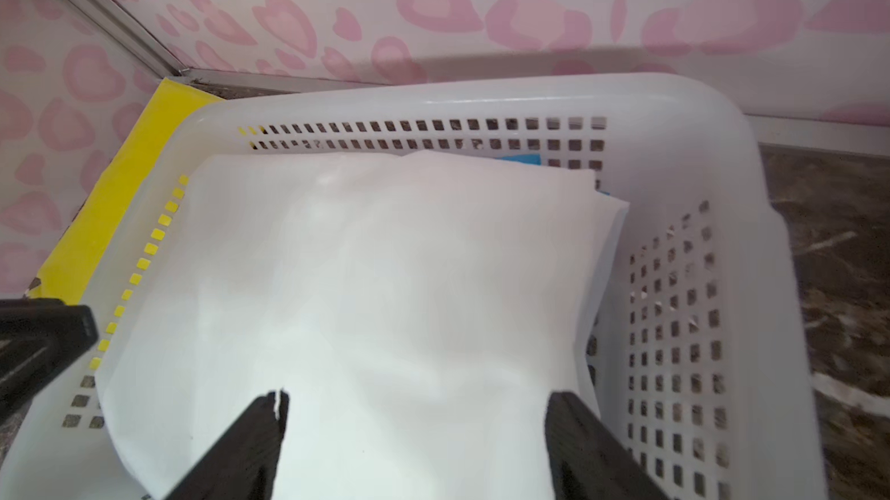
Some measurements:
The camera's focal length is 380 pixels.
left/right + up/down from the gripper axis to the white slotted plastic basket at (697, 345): right by 11.3 cm; down by 2.7 cm
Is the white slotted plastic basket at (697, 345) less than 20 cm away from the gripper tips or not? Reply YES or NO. YES
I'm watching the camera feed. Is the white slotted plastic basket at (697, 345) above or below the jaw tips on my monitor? above
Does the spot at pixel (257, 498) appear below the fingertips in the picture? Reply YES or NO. YES
